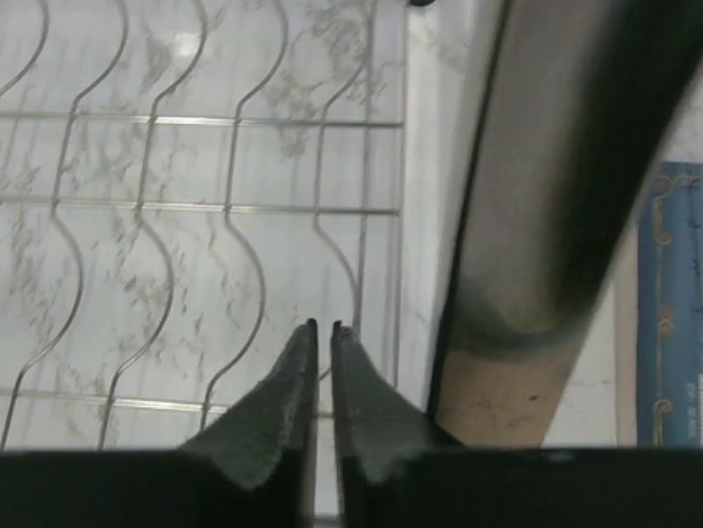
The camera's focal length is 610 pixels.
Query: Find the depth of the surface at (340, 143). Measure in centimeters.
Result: Roughly 31.3 cm
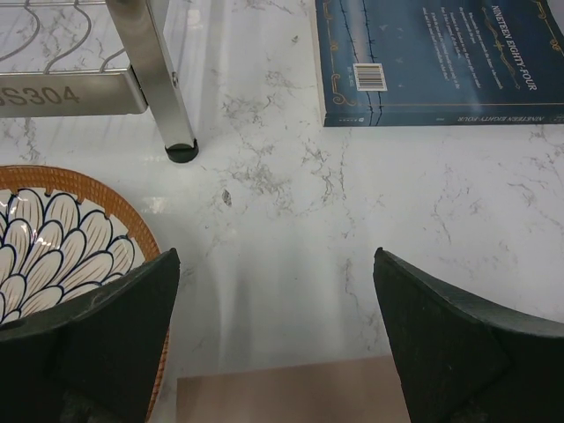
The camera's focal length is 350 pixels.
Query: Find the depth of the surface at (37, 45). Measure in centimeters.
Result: Roughly 31.5 cm
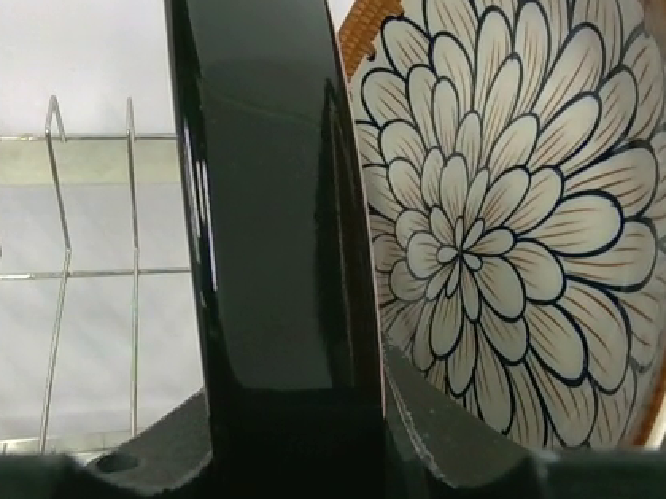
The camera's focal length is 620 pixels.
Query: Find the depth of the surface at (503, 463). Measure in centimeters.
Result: Roughly 7.2 cm
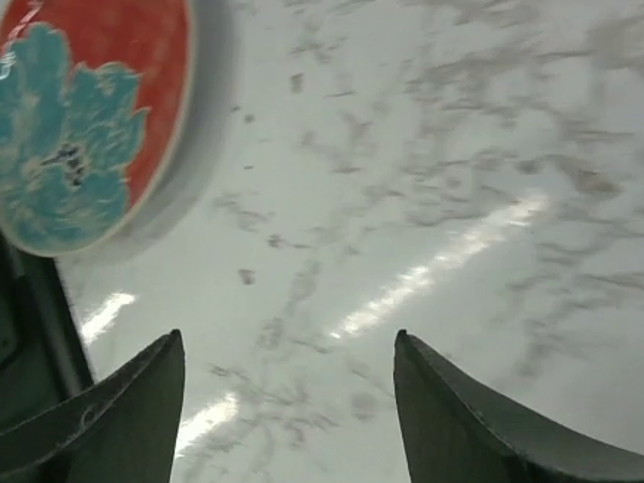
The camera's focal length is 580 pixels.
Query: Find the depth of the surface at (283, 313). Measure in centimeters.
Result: Roughly 29.1 cm
